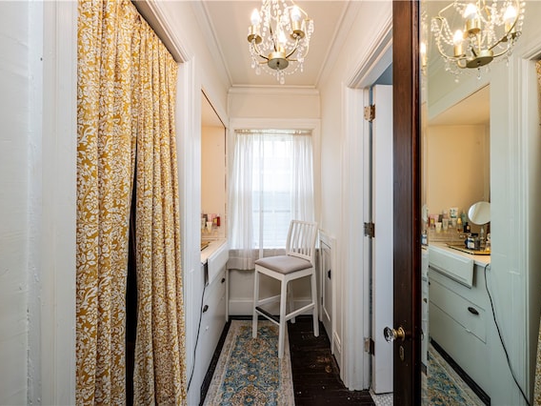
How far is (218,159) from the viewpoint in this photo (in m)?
2.75

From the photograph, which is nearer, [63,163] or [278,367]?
[63,163]

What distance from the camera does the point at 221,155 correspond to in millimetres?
2755

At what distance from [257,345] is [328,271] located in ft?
3.12

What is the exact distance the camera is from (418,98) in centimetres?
67

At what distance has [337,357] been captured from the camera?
6.36 feet

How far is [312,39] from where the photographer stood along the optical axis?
1905 millimetres

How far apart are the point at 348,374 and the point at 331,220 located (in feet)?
3.87

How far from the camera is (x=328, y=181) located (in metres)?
2.39

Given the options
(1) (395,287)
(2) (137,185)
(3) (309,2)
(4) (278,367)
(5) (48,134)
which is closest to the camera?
(5) (48,134)

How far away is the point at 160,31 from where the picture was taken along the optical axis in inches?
45.3

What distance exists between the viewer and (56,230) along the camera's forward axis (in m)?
0.52

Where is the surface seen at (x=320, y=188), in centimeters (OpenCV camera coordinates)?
(60, -17, 280)

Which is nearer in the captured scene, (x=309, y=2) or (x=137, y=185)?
(x=137, y=185)

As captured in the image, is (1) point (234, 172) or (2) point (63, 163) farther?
(1) point (234, 172)

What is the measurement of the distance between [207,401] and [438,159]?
196 centimetres

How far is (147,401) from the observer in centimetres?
103

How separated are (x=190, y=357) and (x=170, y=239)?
75cm

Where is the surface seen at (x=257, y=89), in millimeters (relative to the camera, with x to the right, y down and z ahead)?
(-138, -1283, 2708)

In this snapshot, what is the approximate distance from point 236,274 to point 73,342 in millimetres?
2303

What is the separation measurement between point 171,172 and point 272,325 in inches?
80.9

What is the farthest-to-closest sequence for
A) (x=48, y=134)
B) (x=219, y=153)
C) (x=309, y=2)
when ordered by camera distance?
(x=219, y=153) > (x=309, y=2) > (x=48, y=134)

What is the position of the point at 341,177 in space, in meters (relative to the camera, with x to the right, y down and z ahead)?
(0.55, -0.19, 1.84)
